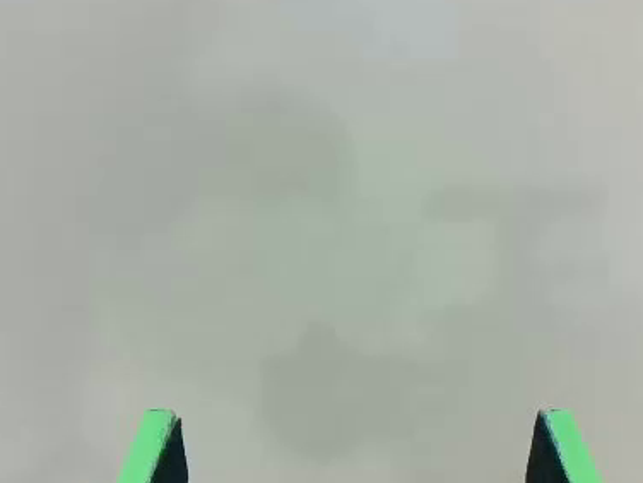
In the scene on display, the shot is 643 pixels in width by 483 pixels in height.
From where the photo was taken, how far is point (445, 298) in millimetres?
273

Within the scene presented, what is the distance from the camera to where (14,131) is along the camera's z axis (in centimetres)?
25.6

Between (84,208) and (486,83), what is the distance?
198 mm

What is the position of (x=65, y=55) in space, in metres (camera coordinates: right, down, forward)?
(-0.119, -0.087, 0.265)

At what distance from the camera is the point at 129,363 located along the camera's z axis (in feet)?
0.82

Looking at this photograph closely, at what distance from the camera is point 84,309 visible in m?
0.25

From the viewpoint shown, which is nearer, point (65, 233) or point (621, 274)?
point (65, 233)

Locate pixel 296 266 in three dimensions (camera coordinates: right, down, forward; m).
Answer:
(-0.011, 0.011, 0.266)

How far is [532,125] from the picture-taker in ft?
0.96

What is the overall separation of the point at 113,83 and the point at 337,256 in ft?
0.42

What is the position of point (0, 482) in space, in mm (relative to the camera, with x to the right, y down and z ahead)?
(-141, 103, 232)

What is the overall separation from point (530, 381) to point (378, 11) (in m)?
0.19

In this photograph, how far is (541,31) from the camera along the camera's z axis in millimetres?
304

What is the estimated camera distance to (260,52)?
0.28 m

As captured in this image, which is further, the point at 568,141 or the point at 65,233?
the point at 568,141

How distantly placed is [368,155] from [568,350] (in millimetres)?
133

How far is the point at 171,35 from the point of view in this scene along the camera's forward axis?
273mm

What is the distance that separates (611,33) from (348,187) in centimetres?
18.3

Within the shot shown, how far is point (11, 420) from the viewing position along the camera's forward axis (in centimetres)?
23.7

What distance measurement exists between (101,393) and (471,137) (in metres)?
0.20

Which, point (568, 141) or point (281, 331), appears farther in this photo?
point (568, 141)
